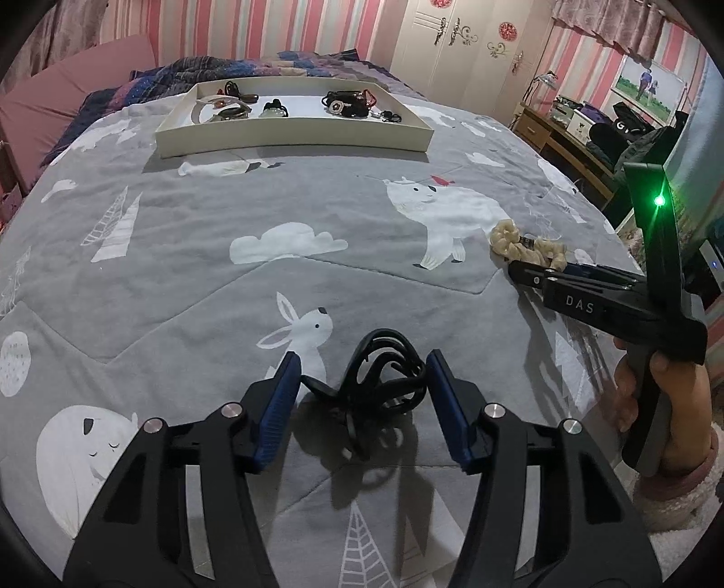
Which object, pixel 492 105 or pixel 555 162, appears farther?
pixel 492 105

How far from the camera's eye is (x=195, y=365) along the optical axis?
124 millimetres

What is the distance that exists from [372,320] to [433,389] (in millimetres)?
70

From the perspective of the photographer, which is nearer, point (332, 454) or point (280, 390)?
point (280, 390)

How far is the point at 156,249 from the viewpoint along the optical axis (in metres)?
0.159

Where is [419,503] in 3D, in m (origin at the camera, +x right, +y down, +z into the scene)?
(0.028, 0.104, 0.104)

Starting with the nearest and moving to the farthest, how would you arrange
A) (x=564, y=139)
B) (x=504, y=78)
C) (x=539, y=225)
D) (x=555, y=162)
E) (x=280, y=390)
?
(x=280, y=390), (x=539, y=225), (x=564, y=139), (x=555, y=162), (x=504, y=78)

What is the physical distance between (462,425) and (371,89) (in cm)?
54.4

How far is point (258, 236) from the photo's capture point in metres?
0.185

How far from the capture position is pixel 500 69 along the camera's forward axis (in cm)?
185.2

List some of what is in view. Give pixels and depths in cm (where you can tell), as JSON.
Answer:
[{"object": "white wardrobe", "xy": [453, 40]}, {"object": "cream tray", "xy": [295, 139], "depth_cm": 26.7}, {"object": "wooden desk", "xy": [557, 132], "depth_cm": 155.2}, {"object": "grey animal-print bedspread", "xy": [226, 295], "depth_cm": 15.3}, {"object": "dark folded blanket", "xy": [226, 68], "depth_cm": 109.4}, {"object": "pink headboard cushion", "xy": [68, 90]}]

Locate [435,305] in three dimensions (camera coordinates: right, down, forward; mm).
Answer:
(49, 11, 181)

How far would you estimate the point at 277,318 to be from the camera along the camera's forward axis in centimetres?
15.2

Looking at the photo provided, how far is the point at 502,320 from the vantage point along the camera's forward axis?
186mm

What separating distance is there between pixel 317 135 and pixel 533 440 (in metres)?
0.314

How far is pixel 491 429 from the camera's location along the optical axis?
0.065 metres

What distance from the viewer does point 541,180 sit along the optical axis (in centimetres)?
40.1

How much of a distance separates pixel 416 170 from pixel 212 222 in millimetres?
218
